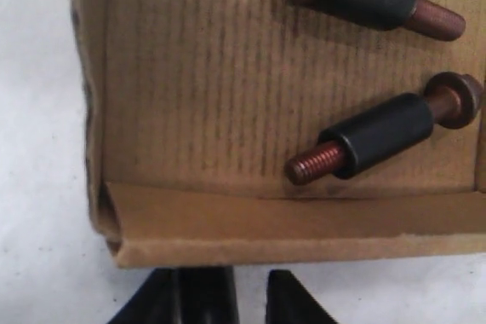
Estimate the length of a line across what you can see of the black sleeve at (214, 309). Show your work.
Actual size ≈ 1.7 cm
Edges: (181, 313), (237, 307)
Apparent size = √((237 − 181)² + (313 − 307)²) = 56 px
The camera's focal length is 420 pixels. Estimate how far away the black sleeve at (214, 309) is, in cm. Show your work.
Distance from the camera = focal length × actual size / apparent size = 420 × 1.7 / 56 = 12.8 cm
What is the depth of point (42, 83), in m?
0.111
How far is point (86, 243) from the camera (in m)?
0.120
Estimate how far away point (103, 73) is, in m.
0.112
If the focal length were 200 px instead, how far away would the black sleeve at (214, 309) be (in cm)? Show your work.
Distance from the camera = focal length × actual size / apparent size = 200 × 1.7 / 56 = 6.1 cm
